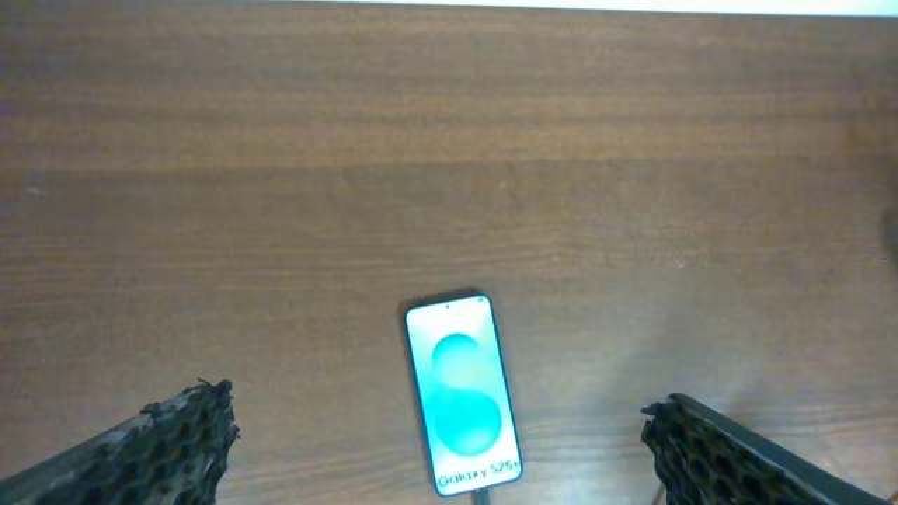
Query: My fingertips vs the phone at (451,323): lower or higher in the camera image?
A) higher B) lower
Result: B)
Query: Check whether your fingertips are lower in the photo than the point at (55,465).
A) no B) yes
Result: A)
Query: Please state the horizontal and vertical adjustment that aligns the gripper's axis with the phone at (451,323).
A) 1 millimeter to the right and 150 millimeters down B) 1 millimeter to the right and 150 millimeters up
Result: A)
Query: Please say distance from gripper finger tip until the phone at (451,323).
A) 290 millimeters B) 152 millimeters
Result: A)
